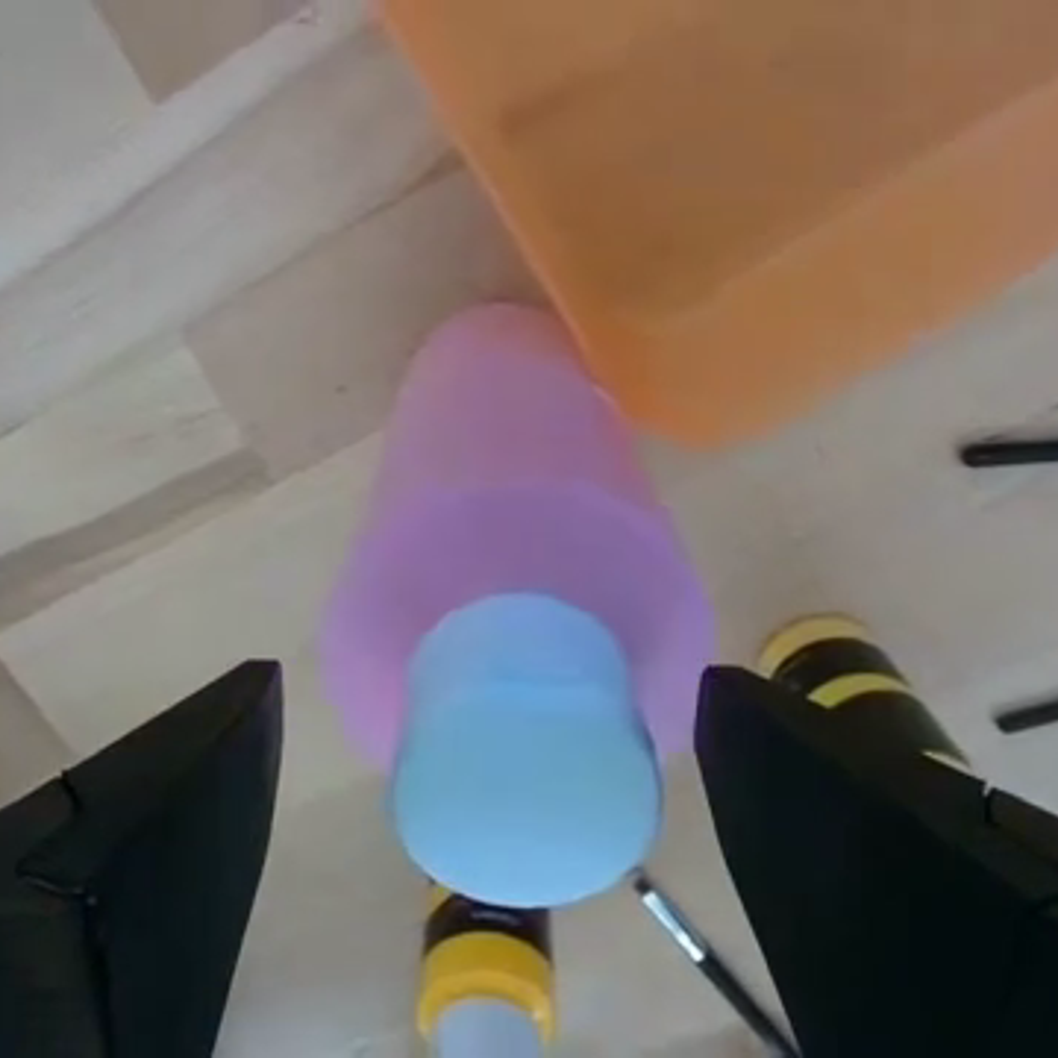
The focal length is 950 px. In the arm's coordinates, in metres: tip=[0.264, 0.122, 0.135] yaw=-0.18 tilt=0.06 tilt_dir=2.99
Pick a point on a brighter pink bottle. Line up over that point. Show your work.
Brighter pink bottle: at (518, 618)
Where the gripper would land: (487, 704)
Gap right in the image ≈ 0.003 m
Gap up in the image ≈ 0.013 m
Image right, in the arm's axes = (cos(yaw), sin(yaw)) = (cos(-0.18), sin(-0.18)) = (0.984, -0.179)
Image up, in the arm's axes = (-sin(yaw), cos(yaw)) = (0.179, 0.984)
Move = gap right × image right + gap up × image up = 0.003 × (0.984, -0.179) + 0.013 × (0.179, 0.984) = (0.005, 0.012) m
Target = tip + move = (0.264, 0.122) + (0.005, 0.012) = (0.269, 0.134) m
Length of the move = √(0.005² + 0.012²) = 0.013 m
Lined up to begin with (within 0.02 m)? 0.013 < 0.02, so yes
